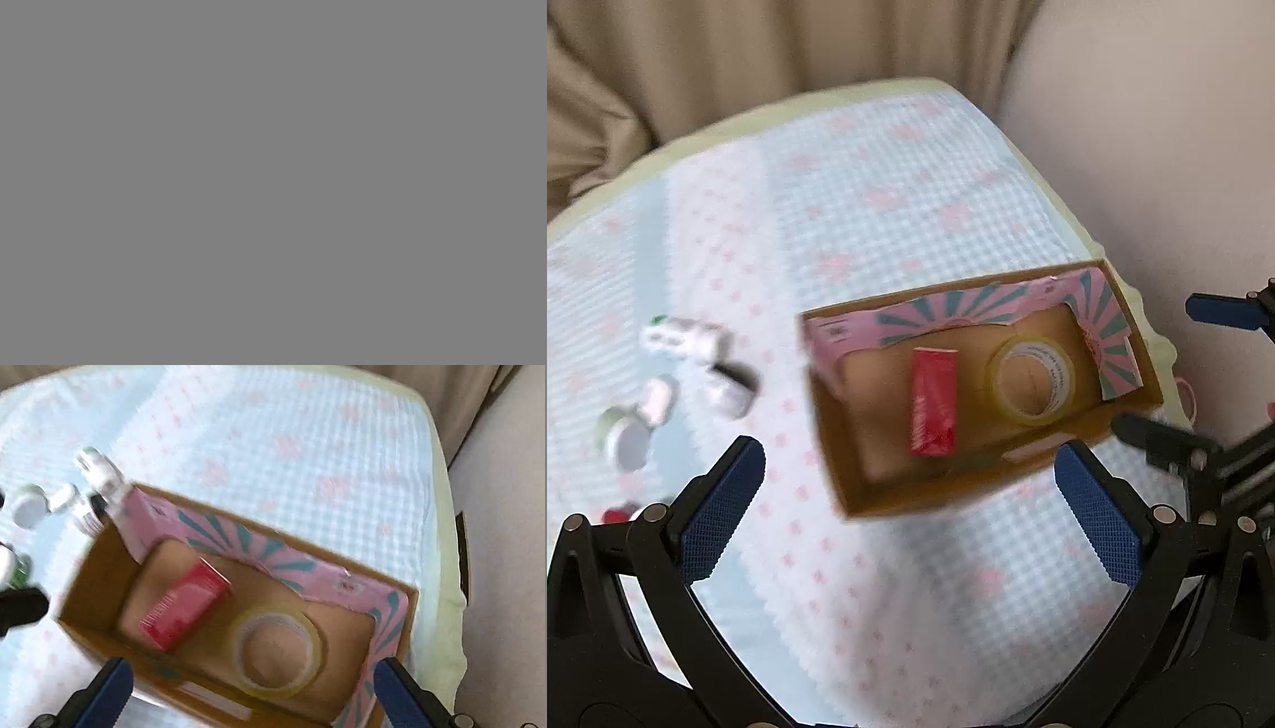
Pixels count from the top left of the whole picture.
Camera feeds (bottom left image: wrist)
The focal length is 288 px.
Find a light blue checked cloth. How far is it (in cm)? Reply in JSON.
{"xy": [251, 415], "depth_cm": 42.3}
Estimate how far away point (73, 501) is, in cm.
39.8
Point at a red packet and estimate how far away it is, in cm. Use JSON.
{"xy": [183, 612], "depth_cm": 28.3}
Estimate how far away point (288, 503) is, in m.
0.363
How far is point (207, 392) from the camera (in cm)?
45.4
